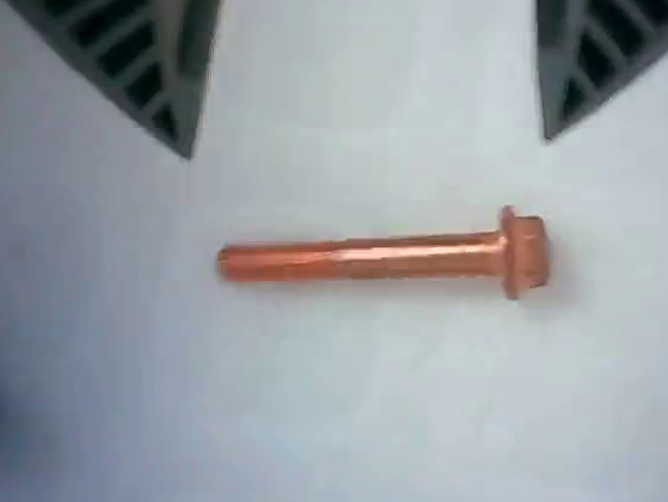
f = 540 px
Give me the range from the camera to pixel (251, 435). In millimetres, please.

257

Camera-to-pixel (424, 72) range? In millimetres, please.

226

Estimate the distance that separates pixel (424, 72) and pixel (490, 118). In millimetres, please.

34

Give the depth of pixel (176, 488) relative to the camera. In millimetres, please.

262

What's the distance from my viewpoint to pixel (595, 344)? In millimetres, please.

235

